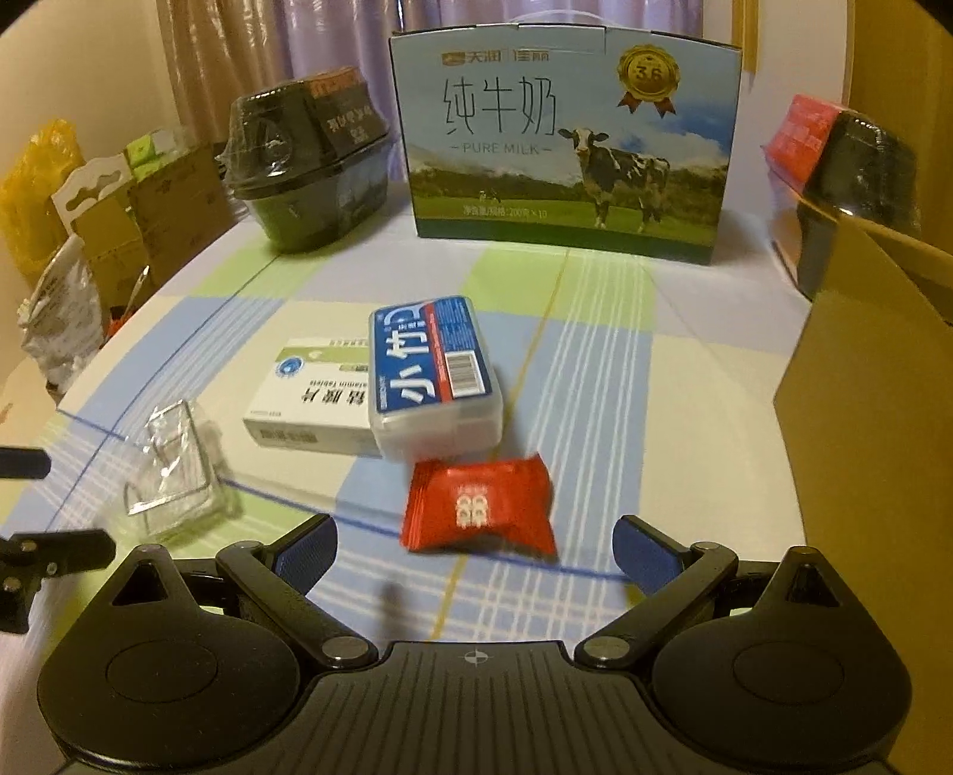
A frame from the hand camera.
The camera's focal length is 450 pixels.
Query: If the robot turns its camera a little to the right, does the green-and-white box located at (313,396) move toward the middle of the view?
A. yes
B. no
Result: B
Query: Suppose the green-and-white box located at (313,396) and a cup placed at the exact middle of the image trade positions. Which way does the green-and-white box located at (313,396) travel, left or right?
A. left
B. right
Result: B
